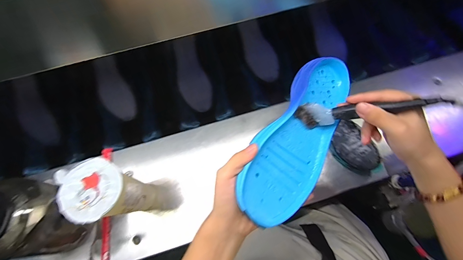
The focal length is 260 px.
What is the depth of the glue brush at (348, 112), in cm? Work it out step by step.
Edges: (304, 125), (451, 99)
Physical size parallel to the image plane: about 18.0 cm
Apparent size = sqrt((451 - 304)^2 + (125 - 99)^2) = 149 px
Distance = focal length * physical size / apparent size = 260 * 18.0 / 149 = 31.4 cm
